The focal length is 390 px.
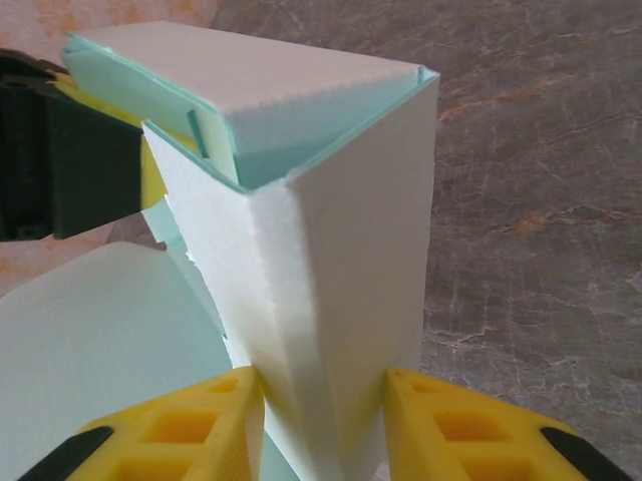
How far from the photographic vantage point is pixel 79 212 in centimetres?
16.0

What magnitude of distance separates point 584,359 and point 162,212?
239mm

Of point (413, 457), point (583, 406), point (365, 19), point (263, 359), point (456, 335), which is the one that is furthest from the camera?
point (365, 19)

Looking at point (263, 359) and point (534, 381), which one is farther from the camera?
point (534, 381)

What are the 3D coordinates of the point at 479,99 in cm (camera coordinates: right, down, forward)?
(11.9, -10.6, 29.9)

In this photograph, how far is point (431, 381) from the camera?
0.08 metres

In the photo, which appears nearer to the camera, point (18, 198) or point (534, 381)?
point (18, 198)

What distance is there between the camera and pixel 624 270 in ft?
0.70

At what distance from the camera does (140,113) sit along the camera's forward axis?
0.16 meters

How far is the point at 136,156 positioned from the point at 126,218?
1.502ft

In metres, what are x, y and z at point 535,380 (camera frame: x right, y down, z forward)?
(0.120, 0.082, 0.222)

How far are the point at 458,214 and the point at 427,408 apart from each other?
0.23m

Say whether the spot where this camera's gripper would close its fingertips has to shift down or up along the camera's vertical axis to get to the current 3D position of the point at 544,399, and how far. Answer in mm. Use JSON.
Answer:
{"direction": "down", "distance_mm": 56}

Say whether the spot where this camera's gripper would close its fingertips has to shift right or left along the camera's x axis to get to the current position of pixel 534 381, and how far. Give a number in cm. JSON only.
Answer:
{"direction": "right", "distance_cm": 11.9}

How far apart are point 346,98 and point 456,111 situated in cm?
26.9

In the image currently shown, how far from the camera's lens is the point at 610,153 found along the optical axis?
23.6 cm

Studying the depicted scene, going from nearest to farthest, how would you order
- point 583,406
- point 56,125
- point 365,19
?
point 56,125 → point 583,406 → point 365,19

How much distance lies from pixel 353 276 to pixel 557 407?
0.20 m

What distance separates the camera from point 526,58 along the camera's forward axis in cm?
28.8

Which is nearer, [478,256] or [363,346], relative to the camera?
[363,346]

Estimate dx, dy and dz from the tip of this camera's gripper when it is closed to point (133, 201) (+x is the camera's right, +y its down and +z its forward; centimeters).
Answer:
(-8.4, -5.1, 7.7)

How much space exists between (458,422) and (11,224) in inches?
6.87

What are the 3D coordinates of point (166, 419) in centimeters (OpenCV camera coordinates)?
(-2.9, 3.3, 7.0)

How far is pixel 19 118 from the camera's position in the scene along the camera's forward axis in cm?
13.9

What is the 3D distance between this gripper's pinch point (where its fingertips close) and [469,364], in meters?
0.18

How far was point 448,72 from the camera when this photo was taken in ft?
1.06

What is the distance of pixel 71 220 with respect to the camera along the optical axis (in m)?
0.16
